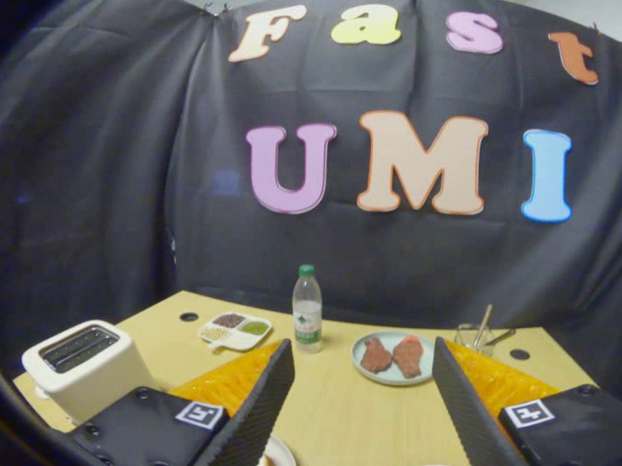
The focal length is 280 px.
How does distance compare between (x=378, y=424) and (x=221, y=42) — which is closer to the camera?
(x=378, y=424)

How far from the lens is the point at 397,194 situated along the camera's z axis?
70.9cm

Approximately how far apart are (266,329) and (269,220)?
36.1 cm

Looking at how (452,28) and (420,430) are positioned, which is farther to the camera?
(452,28)

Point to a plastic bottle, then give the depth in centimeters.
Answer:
(307, 310), 58.0 centimeters

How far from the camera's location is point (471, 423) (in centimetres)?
6.6

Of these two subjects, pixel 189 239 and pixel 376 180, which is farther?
pixel 189 239

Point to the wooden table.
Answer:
[339, 424]

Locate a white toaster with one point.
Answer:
(85,359)

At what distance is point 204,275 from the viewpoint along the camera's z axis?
985mm

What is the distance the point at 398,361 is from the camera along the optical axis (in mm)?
522

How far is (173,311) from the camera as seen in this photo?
773 mm

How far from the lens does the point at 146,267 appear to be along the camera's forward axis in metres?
0.903

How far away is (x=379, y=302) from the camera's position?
0.787m

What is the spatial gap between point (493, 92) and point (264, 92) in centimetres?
66.4

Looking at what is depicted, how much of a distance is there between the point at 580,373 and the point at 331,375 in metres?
0.573

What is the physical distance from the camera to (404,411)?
377 mm

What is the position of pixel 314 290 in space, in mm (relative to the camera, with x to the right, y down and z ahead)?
(4, 137, 587)

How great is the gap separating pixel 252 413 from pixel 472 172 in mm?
740

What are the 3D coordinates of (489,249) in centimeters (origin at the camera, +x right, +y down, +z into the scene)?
(47.2, 5.1, 65.3)
